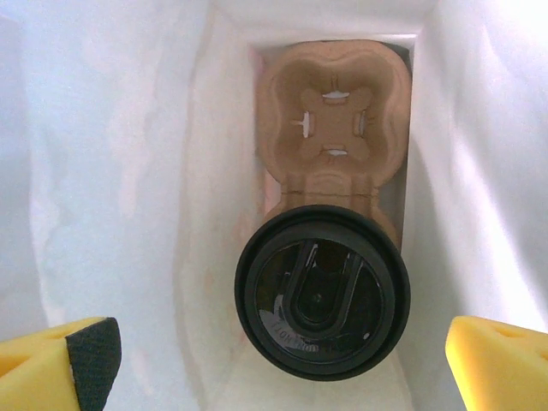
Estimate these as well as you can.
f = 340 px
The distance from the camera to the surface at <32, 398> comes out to 2.5 inches.
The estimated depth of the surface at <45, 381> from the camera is 2.6 inches.
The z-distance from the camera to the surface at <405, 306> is 6.6 inches.
